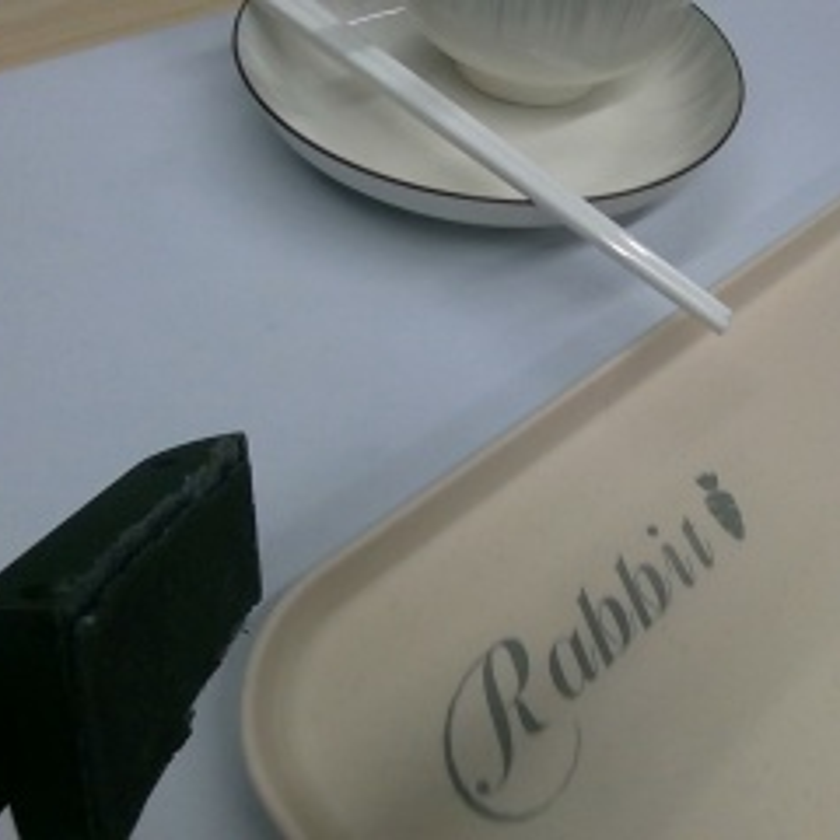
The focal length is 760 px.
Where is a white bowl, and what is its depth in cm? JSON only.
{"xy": [533, 50], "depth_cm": 24.6}
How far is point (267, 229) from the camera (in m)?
0.250
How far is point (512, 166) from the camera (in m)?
0.225
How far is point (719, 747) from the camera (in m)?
0.169
